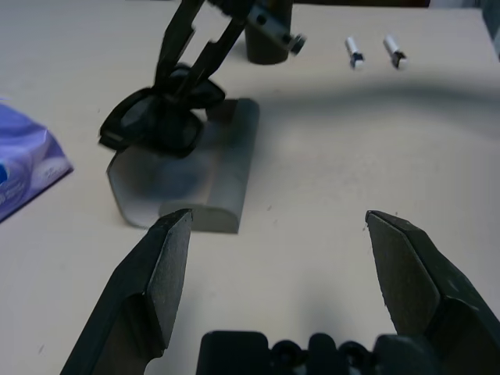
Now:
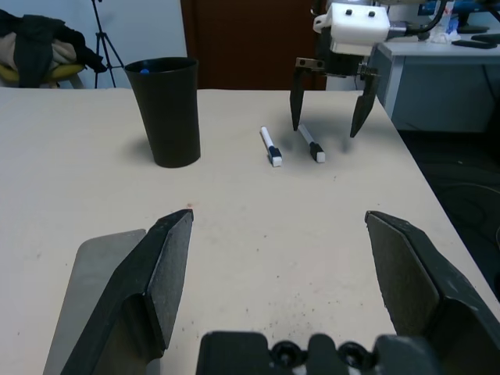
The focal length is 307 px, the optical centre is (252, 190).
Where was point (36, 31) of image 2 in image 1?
out of view
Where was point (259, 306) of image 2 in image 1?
[324, 158]
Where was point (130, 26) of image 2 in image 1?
out of view
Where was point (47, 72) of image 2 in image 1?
out of view
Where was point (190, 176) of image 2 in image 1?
[277, 73]
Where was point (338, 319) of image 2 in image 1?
[387, 172]
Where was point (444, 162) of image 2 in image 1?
out of view
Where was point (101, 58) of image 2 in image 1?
out of view
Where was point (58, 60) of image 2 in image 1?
out of view
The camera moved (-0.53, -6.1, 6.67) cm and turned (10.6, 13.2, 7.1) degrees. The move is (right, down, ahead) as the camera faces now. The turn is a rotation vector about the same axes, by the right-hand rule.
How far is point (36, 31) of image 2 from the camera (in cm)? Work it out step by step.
In image 1: out of view, so can't triangulate
Depth ≈ 124.1 cm
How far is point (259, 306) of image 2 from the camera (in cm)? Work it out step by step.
In image 1: (324, 158)
Lens distortion: small
With the camera's turn undone = (324, 158) rotated by (-10.6, -13.2, -7.1) degrees = (251, 211)
Disparity in y = 211 − 306 = -95 px
Pixels from centre = 211 − 190 = 21 px
Depth = (focal length × move down − pixels from centre × move ahead) ÷ disparity = (307 × (-6.1) − 21 × 6.67) ÷ (-95) = (-1872.7 − 140.07) ÷ (-95) = -2012.77 ÷ (-95) = 21.2 cm
